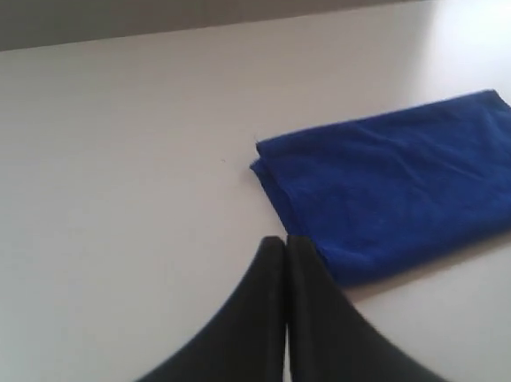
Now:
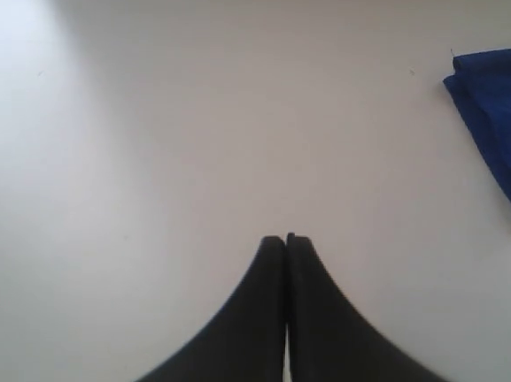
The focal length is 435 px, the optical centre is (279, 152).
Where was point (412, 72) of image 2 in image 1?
[222, 160]
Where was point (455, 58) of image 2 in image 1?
[258, 143]
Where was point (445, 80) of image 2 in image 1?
[251, 165]
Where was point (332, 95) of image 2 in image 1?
[144, 196]
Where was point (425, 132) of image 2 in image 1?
[237, 220]
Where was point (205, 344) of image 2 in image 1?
on the gripper
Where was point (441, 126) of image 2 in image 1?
[251, 211]
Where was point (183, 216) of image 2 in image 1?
out of view
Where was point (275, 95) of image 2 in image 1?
[81, 205]
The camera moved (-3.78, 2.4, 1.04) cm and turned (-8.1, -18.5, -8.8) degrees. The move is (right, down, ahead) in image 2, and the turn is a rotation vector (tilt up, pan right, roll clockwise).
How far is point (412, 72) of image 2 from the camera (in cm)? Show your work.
In image 1: (222, 160)
Lens distortion: small
Without the rotation = (222, 160) rotated by (8.1, 18.5, 8.8) degrees = (368, 100)
Parallax in x = 368 − 412 = -44 px
Pixels from centre = 368 − 279 = 89 px
Depth = (focal length × move right − pixels from centre × move ahead) / parallax = (435 × (-3.78) − 89 × 1.04) / (-44) = (-1644.3 − 92.56) / (-44) = -1736.86 / (-44) = 39.5 cm
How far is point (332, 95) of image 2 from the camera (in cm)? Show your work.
In image 1: (144, 196)
Lens distortion: small
Without the rotation = (144, 196) rotated by (8.1, 18.5, 8.8) degrees = (288, 124)
Parallax in x = 288 − 332 = -44 px
Pixels from centre = 288 − 279 = 9 px
Depth = (focal length × move right − pixels from centre × move ahead) / parallax = (435 × (-3.78) − 9 × 1.04) / (-44) = (-1644.3 − 9.36) / (-44) = -1653.66 / (-44) = 37.6 cm
